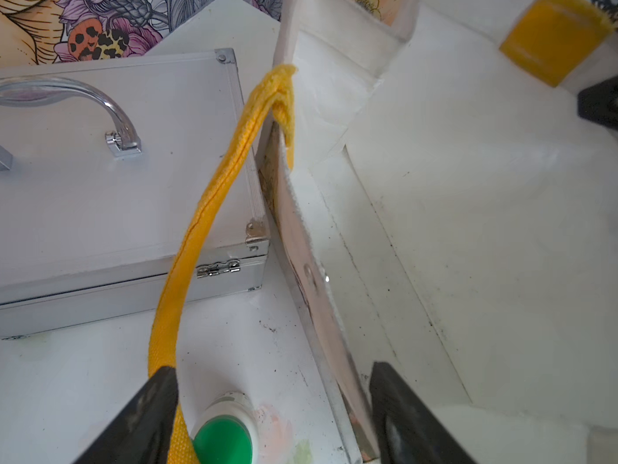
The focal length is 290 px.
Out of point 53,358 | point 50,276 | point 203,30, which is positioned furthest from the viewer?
point 203,30

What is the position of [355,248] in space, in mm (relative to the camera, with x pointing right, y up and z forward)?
(53, -18, 370)

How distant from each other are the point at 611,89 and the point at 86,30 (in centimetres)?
51.4

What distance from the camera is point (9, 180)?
0.167 meters

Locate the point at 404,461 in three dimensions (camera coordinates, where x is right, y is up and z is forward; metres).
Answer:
(0.023, -0.054, 0.081)

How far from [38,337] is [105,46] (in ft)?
1.192

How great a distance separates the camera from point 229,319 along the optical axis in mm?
316

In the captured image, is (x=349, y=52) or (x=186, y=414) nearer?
(x=349, y=52)

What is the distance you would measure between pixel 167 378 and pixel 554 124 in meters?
0.271

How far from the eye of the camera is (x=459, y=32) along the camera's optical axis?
0.207 meters

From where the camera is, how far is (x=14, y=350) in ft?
0.871

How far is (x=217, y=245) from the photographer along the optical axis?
0.602 ft

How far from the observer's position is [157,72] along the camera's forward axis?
215mm

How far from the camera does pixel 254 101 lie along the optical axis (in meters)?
0.139

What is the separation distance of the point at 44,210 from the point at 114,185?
1.68 inches

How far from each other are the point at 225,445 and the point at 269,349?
0.418 ft

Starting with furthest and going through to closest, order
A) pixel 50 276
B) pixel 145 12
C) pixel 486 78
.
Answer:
pixel 145 12
pixel 486 78
pixel 50 276

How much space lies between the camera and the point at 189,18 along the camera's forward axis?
49.5cm

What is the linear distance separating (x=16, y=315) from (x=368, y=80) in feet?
0.987

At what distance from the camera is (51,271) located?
0.159 m

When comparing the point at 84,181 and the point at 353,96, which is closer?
the point at 84,181

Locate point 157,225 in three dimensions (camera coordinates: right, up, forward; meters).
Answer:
(-0.097, 0.004, 0.179)

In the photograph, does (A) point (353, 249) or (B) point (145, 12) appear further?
(B) point (145, 12)
